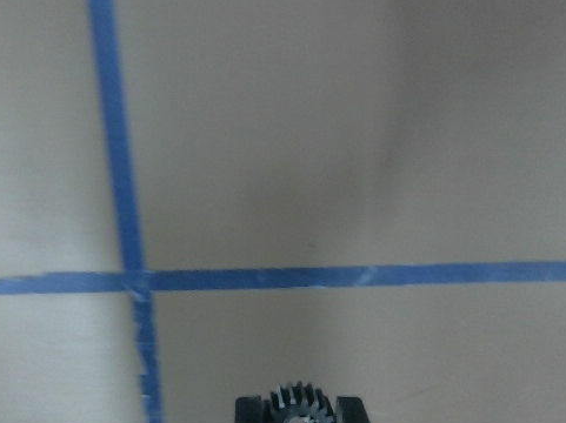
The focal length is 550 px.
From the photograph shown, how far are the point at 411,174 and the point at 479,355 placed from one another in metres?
0.099

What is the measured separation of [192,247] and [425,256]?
0.106 meters

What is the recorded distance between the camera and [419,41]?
22.8 centimetres

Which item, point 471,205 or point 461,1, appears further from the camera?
point 471,205

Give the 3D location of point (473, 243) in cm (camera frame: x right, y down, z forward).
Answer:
(8.7, 1.5, 25.2)

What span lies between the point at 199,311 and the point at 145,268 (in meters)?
0.032

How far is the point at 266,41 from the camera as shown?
22.2cm

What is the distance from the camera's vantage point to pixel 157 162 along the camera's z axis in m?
0.229

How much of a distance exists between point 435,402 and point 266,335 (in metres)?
0.094

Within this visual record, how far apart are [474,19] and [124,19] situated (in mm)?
140

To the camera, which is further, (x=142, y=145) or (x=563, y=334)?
(x=563, y=334)

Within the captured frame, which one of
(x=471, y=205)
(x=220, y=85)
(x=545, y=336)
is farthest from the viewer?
(x=545, y=336)

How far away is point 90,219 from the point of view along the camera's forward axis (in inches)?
9.15

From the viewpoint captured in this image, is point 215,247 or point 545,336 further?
point 545,336

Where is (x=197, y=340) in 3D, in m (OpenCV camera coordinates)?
(-0.040, 0.060, 0.252)

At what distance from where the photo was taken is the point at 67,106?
0.722ft

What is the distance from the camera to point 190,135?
0.748 ft

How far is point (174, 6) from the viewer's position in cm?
21.5

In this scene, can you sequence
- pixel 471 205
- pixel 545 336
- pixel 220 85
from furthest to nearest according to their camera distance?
pixel 545 336
pixel 471 205
pixel 220 85

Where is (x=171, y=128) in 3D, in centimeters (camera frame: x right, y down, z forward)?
(-4.6, -3.4, 22.6)

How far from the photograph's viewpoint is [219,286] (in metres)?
0.246

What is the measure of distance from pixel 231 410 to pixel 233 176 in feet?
0.382

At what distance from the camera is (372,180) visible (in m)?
0.240
